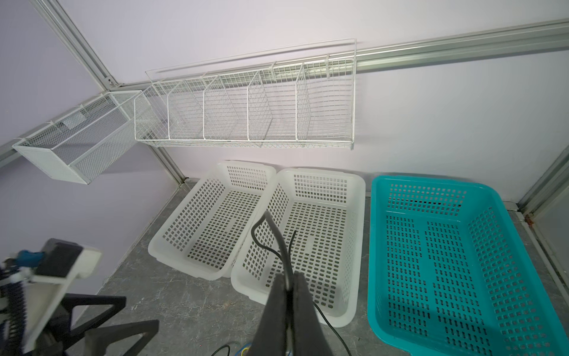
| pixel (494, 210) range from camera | 43.1cm. |
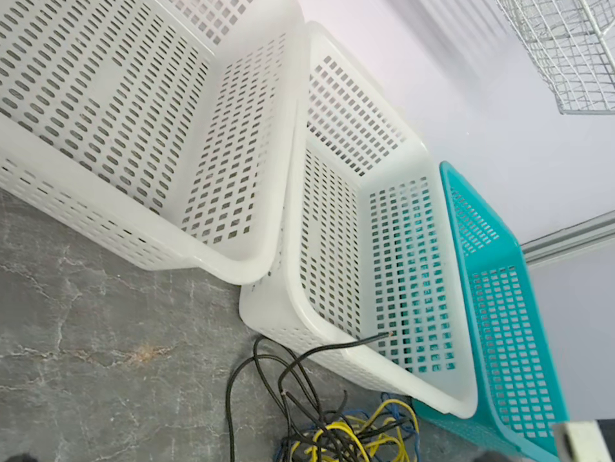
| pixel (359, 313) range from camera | 52.9cm. |
